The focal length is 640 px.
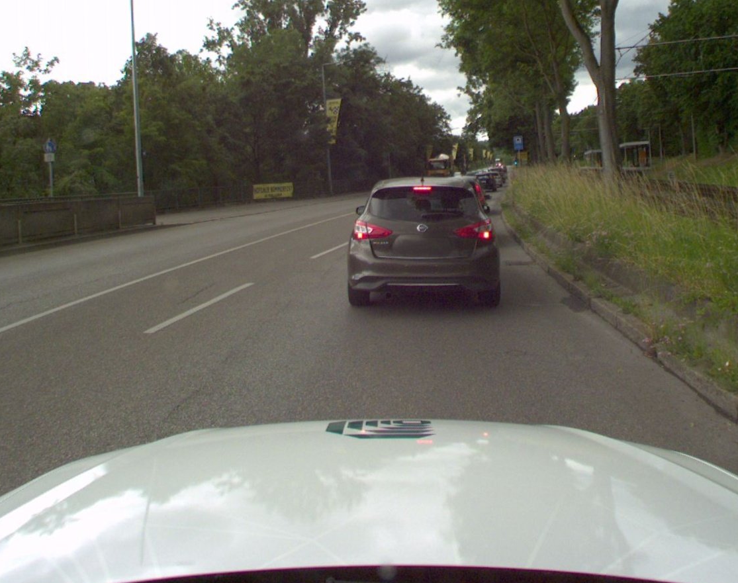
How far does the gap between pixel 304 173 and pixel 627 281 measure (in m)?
40.5

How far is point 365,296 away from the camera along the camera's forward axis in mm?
7634

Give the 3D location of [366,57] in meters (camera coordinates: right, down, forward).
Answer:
(-0.35, -23.23, 61.84)

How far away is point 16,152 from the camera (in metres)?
28.6

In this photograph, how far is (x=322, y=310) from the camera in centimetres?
740

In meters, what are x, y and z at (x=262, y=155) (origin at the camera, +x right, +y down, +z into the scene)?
(-7.83, -9.80, 45.71)

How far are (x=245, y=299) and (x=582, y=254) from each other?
4.87 metres

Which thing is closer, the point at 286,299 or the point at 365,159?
the point at 286,299

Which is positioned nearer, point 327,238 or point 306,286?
point 306,286

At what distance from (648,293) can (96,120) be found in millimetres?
29119

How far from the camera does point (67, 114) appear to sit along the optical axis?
3020 centimetres

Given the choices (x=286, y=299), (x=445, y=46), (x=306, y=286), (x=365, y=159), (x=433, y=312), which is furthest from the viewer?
(x=365, y=159)

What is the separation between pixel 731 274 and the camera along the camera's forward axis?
5.26 meters

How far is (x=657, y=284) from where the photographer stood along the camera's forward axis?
631 centimetres

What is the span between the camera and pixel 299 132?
45.6 m

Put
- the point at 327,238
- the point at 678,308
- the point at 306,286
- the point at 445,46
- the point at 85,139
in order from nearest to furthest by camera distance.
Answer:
the point at 678,308 < the point at 306,286 < the point at 327,238 < the point at 445,46 < the point at 85,139

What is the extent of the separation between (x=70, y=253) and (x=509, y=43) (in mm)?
17398

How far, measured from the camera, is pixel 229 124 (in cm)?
4507

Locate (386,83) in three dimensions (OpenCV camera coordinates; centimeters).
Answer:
(181, -2303, 6935)

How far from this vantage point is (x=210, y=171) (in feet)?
125

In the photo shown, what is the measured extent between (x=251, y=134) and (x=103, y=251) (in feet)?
112

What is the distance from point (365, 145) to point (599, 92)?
48086mm

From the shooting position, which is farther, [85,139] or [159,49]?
[159,49]
